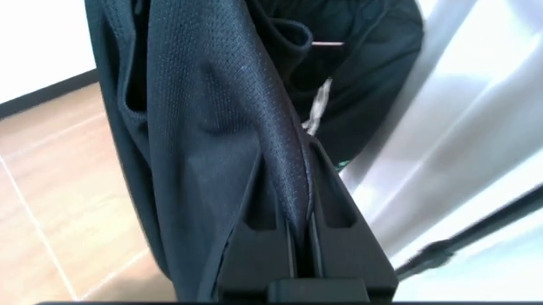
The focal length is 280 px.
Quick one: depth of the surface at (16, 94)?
The surface at (16, 94) sits about 1.250 metres away.
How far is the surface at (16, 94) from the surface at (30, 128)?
About 0.163 metres.
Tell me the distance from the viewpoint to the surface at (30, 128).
Somewhere near 1.269 metres.
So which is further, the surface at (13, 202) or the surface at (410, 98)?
The surface at (13, 202) lies farther out.
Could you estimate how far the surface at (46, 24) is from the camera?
The surface at (46, 24) sits about 1.213 metres away.
